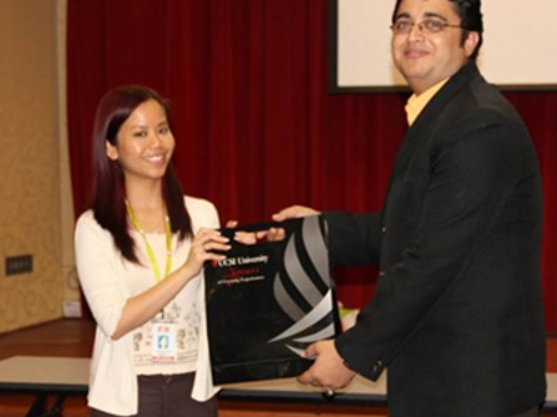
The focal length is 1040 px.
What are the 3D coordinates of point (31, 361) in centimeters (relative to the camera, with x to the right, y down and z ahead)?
(-87, 54, 372)

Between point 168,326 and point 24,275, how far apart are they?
4.83m

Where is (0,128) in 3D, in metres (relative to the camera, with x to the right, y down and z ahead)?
(-1.80, -0.52, 6.84)

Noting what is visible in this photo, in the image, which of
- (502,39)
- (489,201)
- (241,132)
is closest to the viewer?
(489,201)

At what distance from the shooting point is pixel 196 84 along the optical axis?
693 cm

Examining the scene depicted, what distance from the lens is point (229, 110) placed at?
6831 millimetres

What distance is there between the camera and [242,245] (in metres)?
2.52

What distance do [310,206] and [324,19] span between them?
1193mm

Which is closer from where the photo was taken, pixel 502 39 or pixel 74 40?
pixel 502 39

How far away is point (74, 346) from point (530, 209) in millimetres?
4538

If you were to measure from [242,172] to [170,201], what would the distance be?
428 cm

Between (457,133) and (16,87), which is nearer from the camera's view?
(457,133)

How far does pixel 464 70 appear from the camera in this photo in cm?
219

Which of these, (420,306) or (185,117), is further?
(185,117)

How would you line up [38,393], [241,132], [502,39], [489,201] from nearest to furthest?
[489,201] → [38,393] → [502,39] → [241,132]

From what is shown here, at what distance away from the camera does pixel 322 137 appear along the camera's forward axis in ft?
21.8

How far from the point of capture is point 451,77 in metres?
2.18

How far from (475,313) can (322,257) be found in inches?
24.8

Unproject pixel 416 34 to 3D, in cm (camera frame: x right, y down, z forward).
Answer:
(29, -37, 219)

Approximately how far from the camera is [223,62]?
6835mm

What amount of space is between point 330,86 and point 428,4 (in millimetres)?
4056

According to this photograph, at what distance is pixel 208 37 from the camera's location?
22.7ft

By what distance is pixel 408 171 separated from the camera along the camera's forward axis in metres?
2.13
